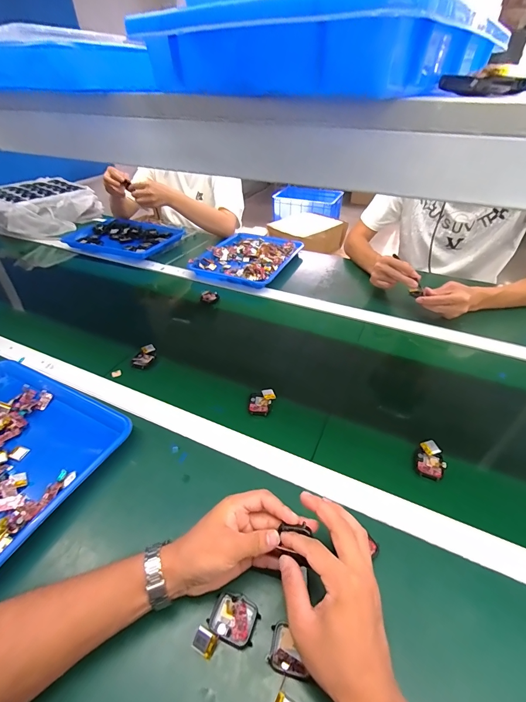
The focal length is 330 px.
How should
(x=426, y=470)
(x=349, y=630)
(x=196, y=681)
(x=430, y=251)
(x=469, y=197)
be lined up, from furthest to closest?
(x=430, y=251) → (x=426, y=470) → (x=196, y=681) → (x=349, y=630) → (x=469, y=197)

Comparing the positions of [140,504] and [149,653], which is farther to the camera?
[140,504]

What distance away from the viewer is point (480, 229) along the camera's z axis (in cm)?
84.6

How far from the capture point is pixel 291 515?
333 mm

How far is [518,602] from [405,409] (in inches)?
28.76

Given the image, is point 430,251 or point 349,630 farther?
point 430,251

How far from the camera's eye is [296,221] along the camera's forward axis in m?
2.512

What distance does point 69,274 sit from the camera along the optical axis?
1254 mm

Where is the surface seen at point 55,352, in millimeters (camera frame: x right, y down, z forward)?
(-904, 6, 1432)

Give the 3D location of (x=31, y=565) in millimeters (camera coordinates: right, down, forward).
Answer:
(-265, 246, 376)

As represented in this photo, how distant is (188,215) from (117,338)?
2.390ft

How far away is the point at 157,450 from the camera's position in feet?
1.580

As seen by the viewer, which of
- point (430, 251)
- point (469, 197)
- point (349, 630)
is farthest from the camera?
point (430, 251)

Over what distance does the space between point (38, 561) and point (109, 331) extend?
1204 mm

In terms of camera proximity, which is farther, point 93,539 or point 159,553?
point 93,539

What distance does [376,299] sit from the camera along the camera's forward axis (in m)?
0.872

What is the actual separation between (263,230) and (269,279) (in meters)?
1.929

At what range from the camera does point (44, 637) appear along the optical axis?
0.279m

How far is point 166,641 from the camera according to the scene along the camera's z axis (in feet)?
1.059

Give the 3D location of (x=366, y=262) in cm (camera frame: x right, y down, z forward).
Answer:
(28.8, -24.6, 90.7)

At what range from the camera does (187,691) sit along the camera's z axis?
0.298 meters

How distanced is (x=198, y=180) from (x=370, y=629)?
1.237 metres

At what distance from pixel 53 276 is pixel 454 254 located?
138.0 cm
